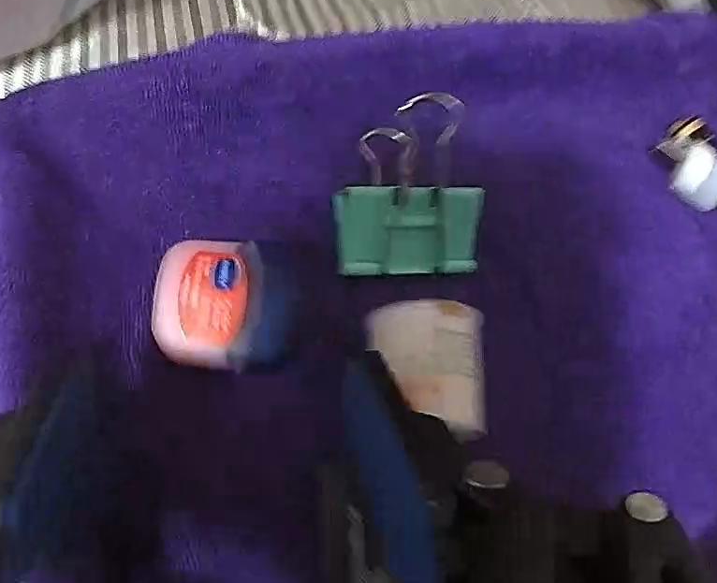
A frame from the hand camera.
Question: Answer this for the image: the green binder clip at x=408, y=223 closer to the camera than the orange-lidded jar at x=216, y=314?
1. No
2. Yes
Answer: 1

Question: What is the depth value of the small paper-wrapped roll at x=431, y=353?
1. 19 cm
2. 27 cm
3. 14 cm
Answer: 3

Question: Tell me the distance between the camera and the spot at x=454, y=100.
1. 11 cm
2. 20 cm
3. 68 cm
4. 37 cm
Answer: 2

Question: Checking: how far is the spot at x=596, y=250 from my camera right now?
1. 7 cm
2. 20 cm
3. 12 cm
Answer: 2

Question: Tell me how far it is between the small paper-wrapped roll at x=431, y=353 and the green binder clip at x=408, y=223.
1. 5 cm
2. 19 cm
3. 9 cm
4. 37 cm
Answer: 1

